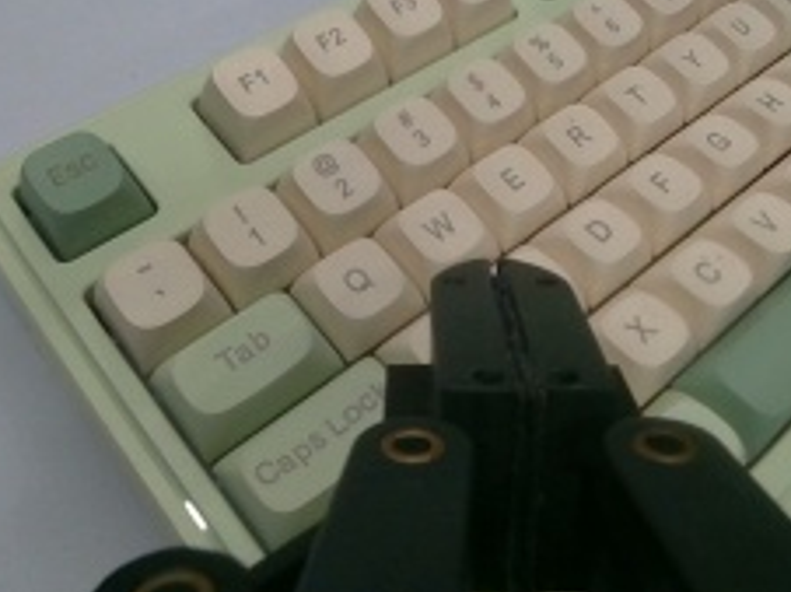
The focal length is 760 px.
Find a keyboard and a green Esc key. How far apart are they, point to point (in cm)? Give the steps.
Keyboard: at (708, 96), depth ≈ 16.8 cm
Green Esc key: at (82, 194), depth ≈ 13.2 cm
Offset in the image plane ≈ 12.6 cm
Depth offset = 16.8 − 13.2 = 3.6 cm
Total distance = √(offset in the image plane² + depth offset²) = √(12.6² + 3.6²) = 13.1 cm
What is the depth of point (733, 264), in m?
0.141
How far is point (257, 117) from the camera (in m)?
0.146
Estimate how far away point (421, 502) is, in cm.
6.3
